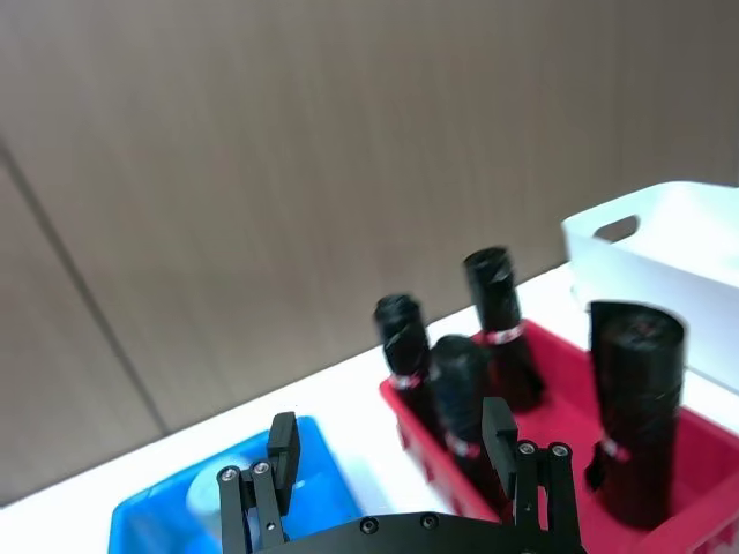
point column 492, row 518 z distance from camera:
0.282m
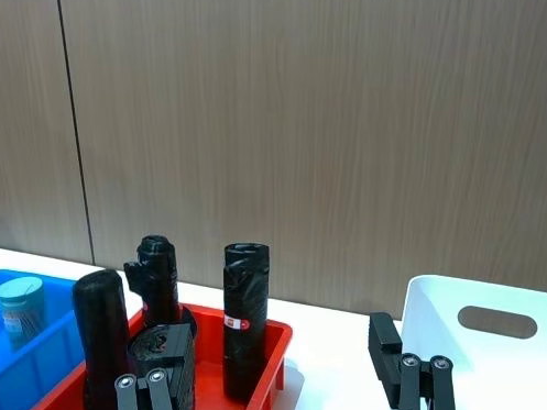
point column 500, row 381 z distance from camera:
0.490m
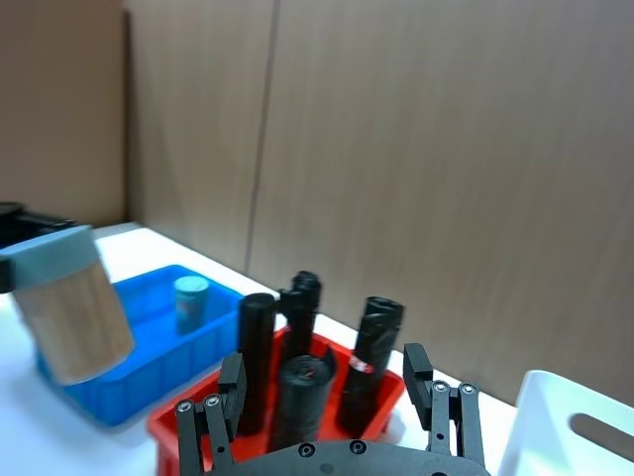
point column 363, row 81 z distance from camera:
0.589m
